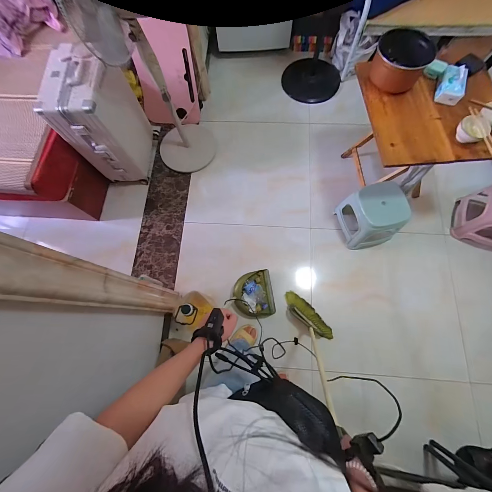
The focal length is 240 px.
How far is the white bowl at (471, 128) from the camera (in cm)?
101.4
